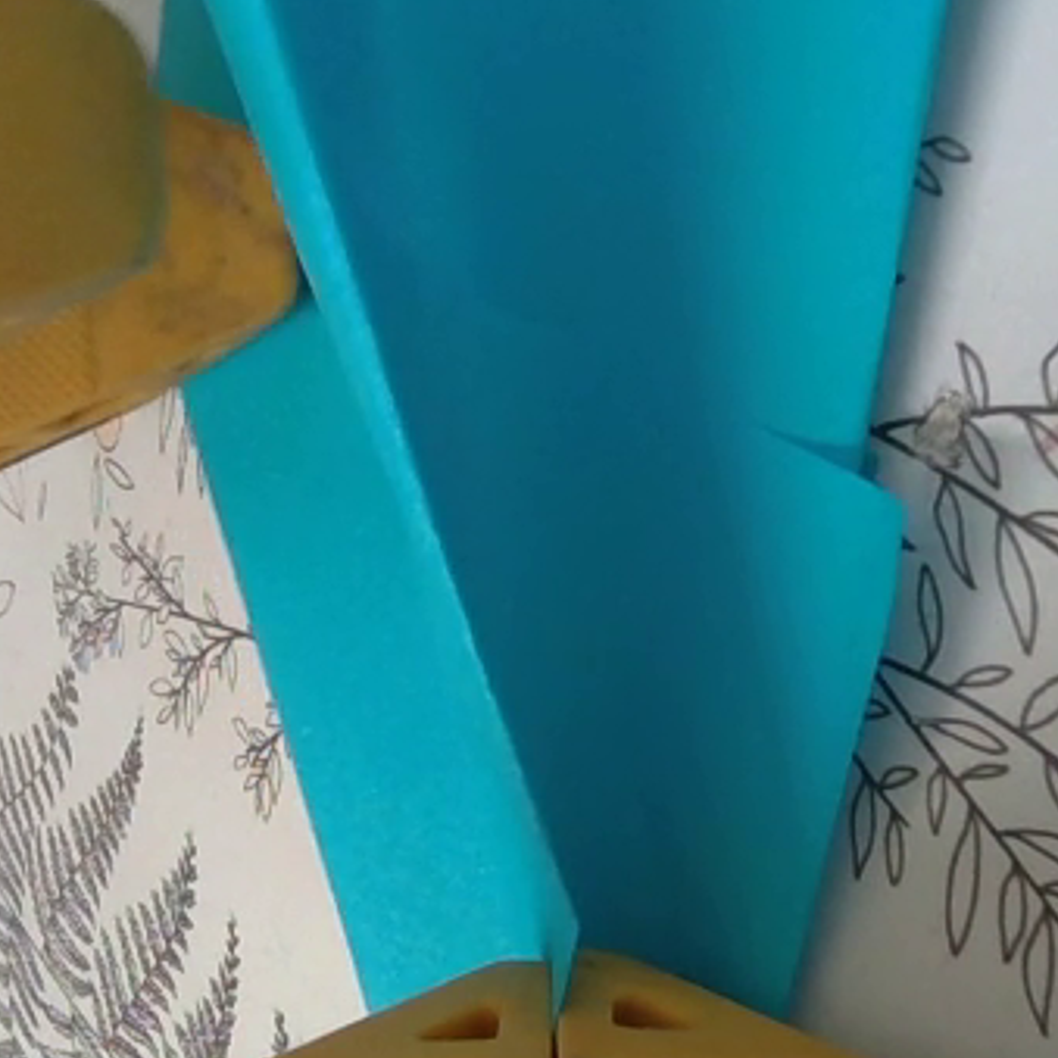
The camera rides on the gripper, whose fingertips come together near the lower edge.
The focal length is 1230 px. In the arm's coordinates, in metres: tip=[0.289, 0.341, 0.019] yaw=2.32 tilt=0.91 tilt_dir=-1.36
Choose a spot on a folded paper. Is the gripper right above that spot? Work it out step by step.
Folded paper: at (610, 357)
Where the gripper would land: (611, 1000)
Gap right in the image ≈ 0.008 m
Gap up in the image ≈ 0.050 m
Image right, in the arm's axes = (cos(yaw), sin(yaw)) = (cos(2.32), sin(2.32)) = (-0.681, 0.732)
Image up, in the arm's axes = (-sin(yaw), cos(yaw)) = (-0.732, -0.681)
Move = gap right × image right + gap up × image up = 0.008 × (-0.681, 0.732) + 0.050 × (-0.732, -0.681) = (-0.042, -0.028) m
New position = tip + move = (0.289, 0.341) + (-0.042, -0.028) = (0.247, 0.313) m
Distance to move = √((-0.042)² + (-0.028)²) = 0.050 m
Lined up (within 0.02 m)? 0.050 ≥ 0.02, so no
